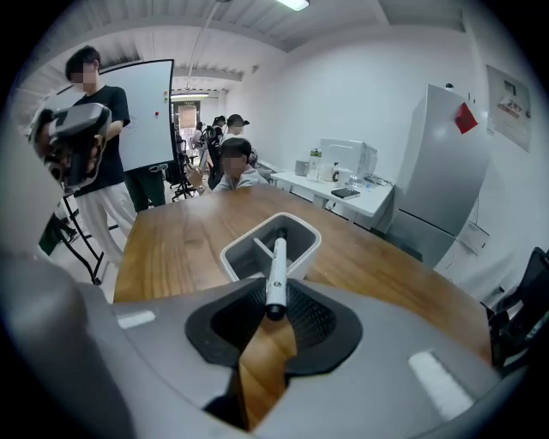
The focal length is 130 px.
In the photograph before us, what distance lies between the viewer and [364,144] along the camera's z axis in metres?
0.61

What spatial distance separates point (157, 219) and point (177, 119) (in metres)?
5.61

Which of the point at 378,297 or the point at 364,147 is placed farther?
the point at 364,147

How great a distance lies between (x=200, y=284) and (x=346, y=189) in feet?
2.14

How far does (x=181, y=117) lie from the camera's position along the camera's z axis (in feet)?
11.10

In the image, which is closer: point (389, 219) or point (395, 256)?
point (395, 256)

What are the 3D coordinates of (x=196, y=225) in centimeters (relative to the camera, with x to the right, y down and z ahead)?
(-22.5, 2.7, 33.1)

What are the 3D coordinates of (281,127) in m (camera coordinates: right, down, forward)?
(0.094, -1.628, 2.083)

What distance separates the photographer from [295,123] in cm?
183.8

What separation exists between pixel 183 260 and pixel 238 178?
2.781 feet

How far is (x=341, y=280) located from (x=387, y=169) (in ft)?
4.88

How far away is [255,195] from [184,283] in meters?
0.41

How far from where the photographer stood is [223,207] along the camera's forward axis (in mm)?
428

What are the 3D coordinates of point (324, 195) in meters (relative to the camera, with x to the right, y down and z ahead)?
(0.211, -0.094, 0.543)

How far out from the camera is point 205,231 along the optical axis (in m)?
0.32

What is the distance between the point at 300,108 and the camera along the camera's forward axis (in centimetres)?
166.1

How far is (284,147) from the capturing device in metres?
2.18

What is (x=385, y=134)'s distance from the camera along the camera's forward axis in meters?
0.97

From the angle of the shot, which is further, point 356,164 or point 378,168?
point 378,168

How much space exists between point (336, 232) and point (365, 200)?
0.30 meters

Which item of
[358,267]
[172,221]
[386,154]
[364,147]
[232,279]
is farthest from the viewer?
[386,154]

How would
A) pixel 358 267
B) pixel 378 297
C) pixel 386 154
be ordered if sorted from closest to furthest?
pixel 378 297, pixel 358 267, pixel 386 154

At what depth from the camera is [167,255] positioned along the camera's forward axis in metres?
0.23
